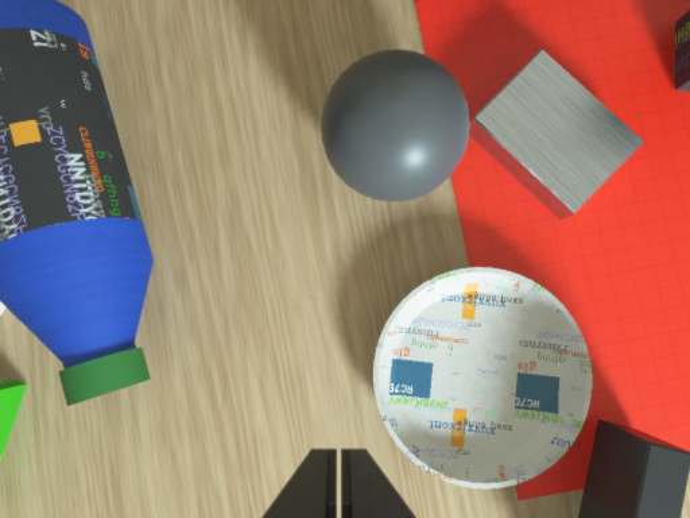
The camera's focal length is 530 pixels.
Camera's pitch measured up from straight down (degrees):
6°
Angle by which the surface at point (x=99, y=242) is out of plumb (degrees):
45°
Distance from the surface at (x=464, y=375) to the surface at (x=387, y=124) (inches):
4.3 inches
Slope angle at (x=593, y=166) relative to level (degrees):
0°
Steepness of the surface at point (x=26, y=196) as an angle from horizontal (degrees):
6°
